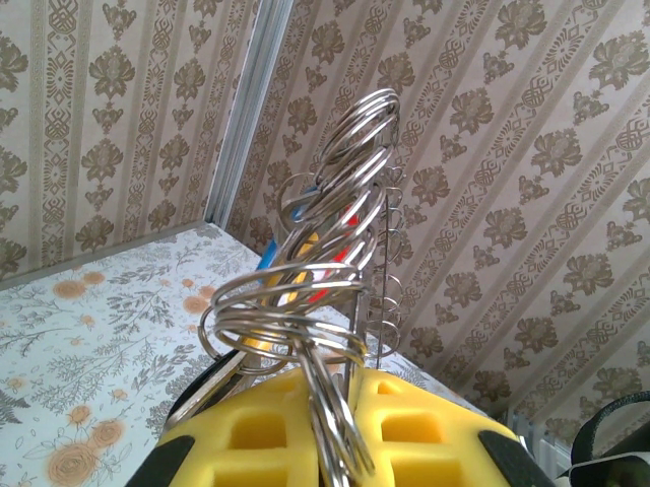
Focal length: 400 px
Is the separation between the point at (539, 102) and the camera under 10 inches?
no
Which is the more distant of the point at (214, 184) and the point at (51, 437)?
the point at (214, 184)
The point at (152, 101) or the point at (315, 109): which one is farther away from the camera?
the point at (315, 109)
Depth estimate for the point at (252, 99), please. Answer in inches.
31.1 inches
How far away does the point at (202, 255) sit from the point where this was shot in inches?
30.2 inches
